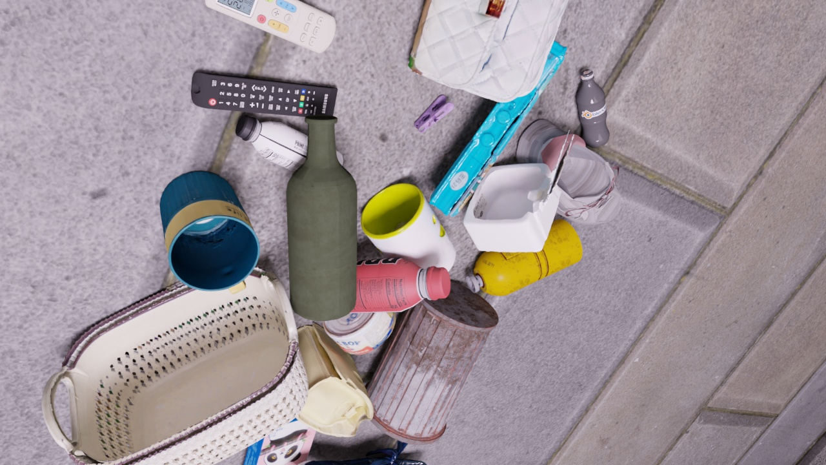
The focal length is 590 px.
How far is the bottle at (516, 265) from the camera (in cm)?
84.6
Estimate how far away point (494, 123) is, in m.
0.679
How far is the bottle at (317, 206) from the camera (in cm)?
60.8
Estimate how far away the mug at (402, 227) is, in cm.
72.5
